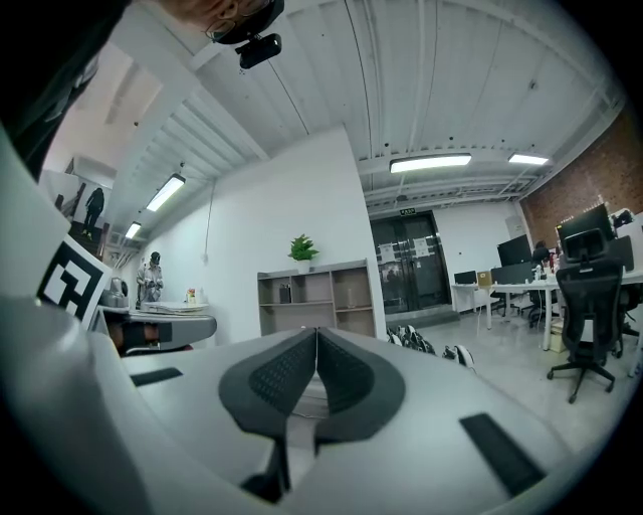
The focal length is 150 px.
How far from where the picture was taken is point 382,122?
4.581 feet

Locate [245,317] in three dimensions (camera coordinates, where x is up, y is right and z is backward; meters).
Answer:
(-0.609, -0.727, -1.329)

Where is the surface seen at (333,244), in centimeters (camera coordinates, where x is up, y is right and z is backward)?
(7.7, 9.8, -118.6)

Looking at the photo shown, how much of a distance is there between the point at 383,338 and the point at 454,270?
3395 millimetres

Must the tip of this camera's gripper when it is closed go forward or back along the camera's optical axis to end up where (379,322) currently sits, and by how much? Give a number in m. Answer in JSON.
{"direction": "forward", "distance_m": 0.881}

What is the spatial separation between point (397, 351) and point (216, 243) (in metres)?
2.044

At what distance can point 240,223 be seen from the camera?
1544 mm

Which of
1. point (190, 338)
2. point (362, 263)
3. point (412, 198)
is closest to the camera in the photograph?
point (190, 338)

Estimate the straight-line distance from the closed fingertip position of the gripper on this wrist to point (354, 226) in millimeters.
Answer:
1121

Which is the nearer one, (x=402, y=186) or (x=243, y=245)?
(x=243, y=245)

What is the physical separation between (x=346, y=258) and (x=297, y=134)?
1.579 metres

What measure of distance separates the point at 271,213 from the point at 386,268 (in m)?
3.102

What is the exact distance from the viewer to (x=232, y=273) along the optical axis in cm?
146.6

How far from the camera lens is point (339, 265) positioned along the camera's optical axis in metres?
1.137

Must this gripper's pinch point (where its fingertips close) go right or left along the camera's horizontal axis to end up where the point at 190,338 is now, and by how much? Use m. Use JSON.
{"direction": "left", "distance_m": 0.130}

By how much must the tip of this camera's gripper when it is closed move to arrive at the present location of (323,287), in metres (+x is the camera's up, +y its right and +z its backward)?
(-0.198, 0.026, -1.049)

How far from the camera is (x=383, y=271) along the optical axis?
3591 millimetres

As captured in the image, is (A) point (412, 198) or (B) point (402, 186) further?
(A) point (412, 198)

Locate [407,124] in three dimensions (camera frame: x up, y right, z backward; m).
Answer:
(1.614, 1.074, -1.378)

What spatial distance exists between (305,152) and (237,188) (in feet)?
3.132

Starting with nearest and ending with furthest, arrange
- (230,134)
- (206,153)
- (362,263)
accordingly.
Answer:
(362,263) < (230,134) < (206,153)

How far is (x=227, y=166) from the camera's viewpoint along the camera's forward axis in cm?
181.4

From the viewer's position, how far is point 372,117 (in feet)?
4.396

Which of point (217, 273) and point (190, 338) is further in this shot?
point (217, 273)

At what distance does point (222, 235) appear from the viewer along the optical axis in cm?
161.5

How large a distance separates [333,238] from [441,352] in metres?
2.282

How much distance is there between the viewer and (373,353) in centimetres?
6.8
